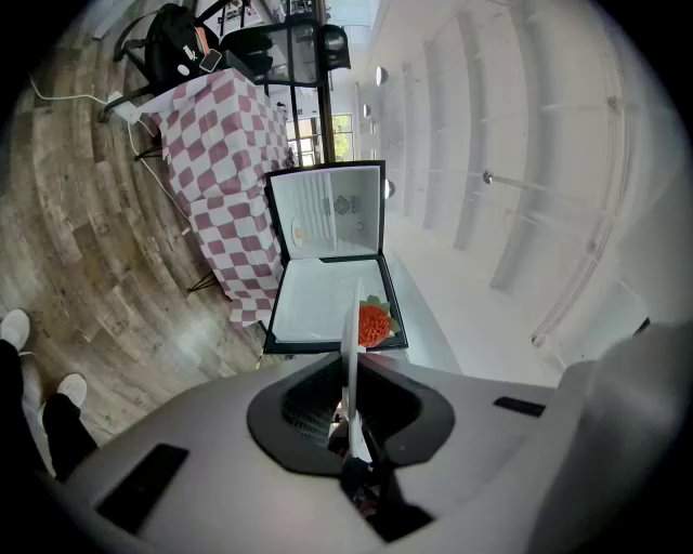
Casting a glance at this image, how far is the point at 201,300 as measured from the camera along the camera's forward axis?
89.7cm

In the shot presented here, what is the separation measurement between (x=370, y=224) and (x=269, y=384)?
0.81m

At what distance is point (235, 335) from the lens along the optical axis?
1.23m

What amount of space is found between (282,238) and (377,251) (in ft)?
1.41

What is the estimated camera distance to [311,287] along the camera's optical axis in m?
0.59

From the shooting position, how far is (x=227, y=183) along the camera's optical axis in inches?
17.27

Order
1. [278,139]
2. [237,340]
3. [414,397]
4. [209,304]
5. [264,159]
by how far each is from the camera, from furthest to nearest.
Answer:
[237,340]
[209,304]
[278,139]
[264,159]
[414,397]

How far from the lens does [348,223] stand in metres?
0.86

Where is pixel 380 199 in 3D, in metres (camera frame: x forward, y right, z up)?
(0.601, 0.135, 0.296)

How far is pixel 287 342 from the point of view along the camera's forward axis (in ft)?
1.49

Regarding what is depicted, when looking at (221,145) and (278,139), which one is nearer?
(221,145)

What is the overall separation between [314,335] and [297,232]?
0.53 metres

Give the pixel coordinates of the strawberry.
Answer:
(373, 324)

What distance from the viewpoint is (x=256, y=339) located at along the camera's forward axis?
154.9cm

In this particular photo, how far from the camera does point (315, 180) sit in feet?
2.35

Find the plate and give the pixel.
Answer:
(350, 352)

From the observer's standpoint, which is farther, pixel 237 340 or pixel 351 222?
pixel 237 340

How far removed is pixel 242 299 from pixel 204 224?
0.40 m

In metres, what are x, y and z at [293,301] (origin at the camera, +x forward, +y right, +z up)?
(0.548, -0.182, -0.093)
